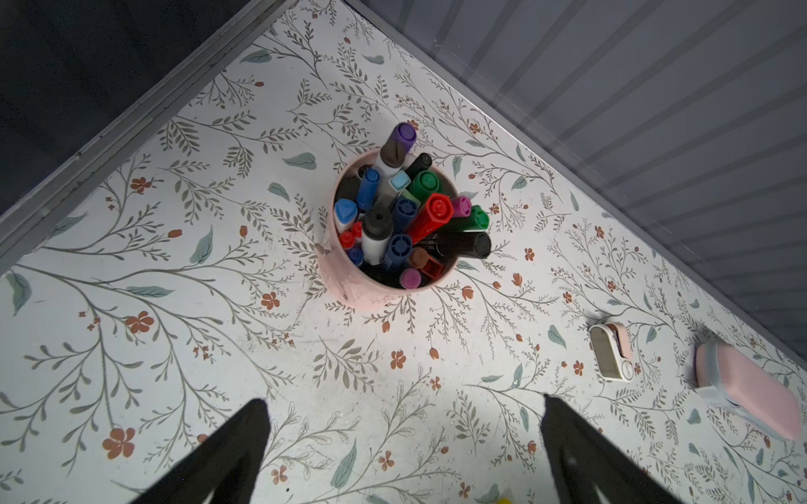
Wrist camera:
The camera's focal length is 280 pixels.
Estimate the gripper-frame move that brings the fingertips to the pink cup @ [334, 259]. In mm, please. left 42 millimeters, up 5 millimeters, forward 91 millimeters
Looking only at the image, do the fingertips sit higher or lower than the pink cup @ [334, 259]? lower
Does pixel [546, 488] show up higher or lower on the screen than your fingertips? lower
